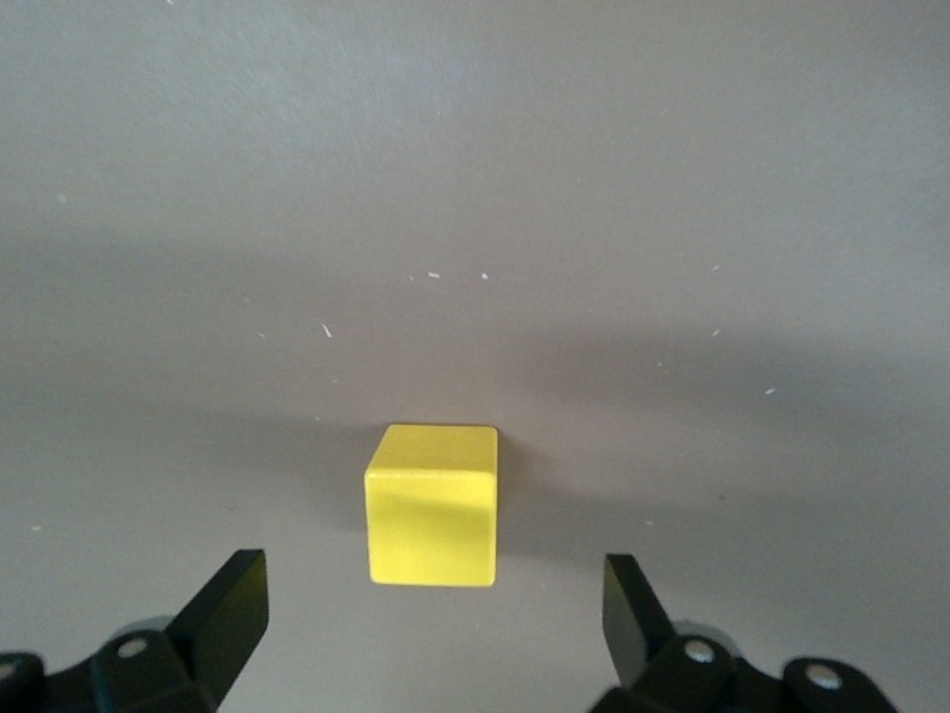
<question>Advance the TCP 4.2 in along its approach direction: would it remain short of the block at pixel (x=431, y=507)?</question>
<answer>no</answer>
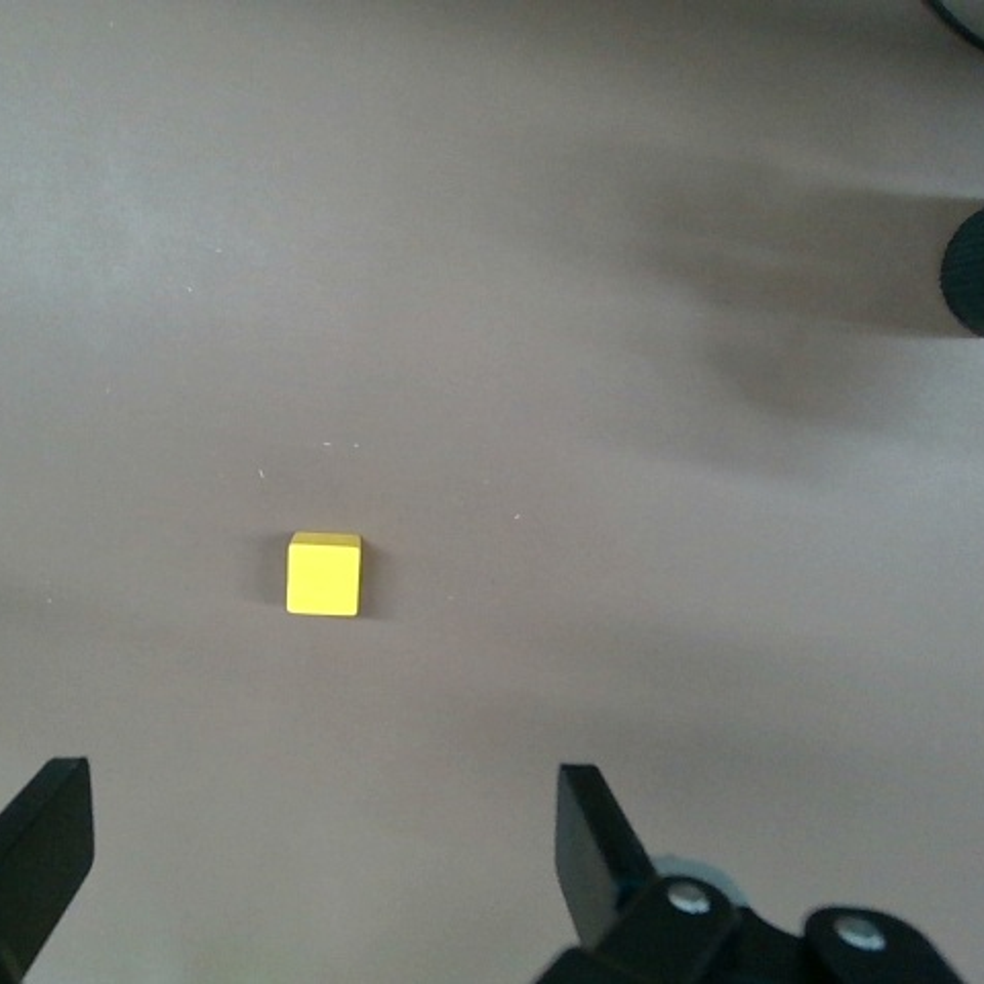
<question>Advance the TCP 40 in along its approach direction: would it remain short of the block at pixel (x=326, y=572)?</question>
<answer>no</answer>
